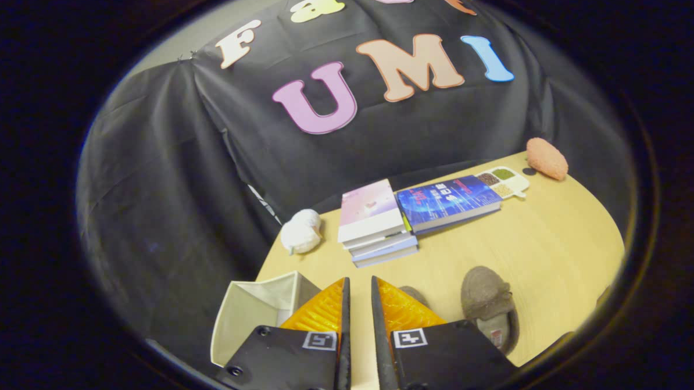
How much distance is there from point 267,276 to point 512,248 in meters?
0.727

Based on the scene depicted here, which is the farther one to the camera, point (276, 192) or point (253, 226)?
point (276, 192)

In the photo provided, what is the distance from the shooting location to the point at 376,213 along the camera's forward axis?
462 millimetres

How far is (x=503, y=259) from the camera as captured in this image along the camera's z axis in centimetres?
27.7

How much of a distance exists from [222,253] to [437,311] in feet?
2.431

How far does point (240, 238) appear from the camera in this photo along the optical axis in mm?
714

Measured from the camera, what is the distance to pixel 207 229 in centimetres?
57.6

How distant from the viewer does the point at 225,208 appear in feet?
2.270

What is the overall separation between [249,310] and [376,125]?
0.813m

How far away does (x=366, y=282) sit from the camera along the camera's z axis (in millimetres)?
399

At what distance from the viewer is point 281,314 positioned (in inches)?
14.97

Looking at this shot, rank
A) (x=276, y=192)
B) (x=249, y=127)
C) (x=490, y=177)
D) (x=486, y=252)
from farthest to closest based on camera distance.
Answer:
(x=276, y=192) > (x=249, y=127) > (x=490, y=177) > (x=486, y=252)

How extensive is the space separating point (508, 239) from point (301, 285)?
0.452 meters

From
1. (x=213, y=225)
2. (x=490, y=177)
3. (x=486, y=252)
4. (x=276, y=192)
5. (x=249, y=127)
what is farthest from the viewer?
(x=276, y=192)

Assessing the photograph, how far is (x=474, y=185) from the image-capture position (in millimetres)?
469

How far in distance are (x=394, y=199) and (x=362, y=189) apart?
14.6 centimetres

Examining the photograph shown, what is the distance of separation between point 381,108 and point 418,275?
67.1cm

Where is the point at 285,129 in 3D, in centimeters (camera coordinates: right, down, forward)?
(-27.0, -32.8, 76.2)

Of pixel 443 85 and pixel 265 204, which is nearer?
pixel 443 85

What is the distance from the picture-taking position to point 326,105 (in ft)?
2.267

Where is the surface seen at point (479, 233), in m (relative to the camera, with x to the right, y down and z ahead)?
(0.316, 0.100, 0.367)

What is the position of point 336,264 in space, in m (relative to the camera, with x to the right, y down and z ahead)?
(-0.030, 0.218, 0.490)
